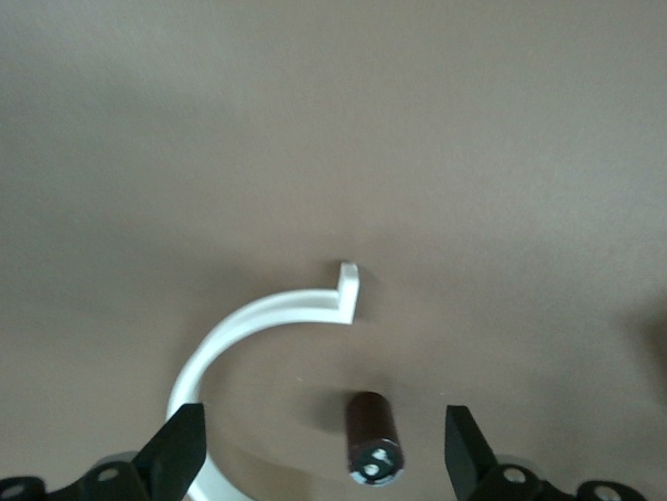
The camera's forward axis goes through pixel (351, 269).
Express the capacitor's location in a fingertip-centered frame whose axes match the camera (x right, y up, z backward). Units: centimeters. [2.1, -2.4, -5.3]
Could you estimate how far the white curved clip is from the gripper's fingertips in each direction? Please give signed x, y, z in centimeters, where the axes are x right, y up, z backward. [-4.0, 3.8, -5.5]
